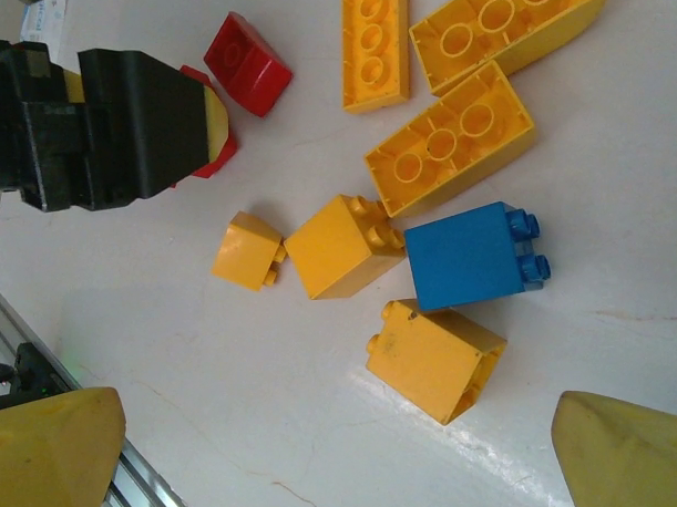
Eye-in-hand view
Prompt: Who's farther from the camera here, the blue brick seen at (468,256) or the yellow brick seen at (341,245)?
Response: yellow brick

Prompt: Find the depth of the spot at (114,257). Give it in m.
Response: 0.358

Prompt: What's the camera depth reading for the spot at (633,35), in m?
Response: 0.154

